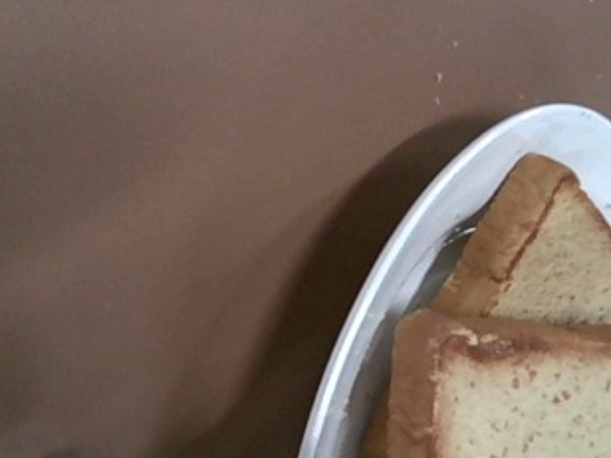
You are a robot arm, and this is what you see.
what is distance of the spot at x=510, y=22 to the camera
26.4 cm

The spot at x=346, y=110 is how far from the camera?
20.8 cm

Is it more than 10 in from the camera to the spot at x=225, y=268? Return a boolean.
false

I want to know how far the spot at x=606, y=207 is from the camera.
27.9 cm

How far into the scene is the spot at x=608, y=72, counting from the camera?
32.8 cm

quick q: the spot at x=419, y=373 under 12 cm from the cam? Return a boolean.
false

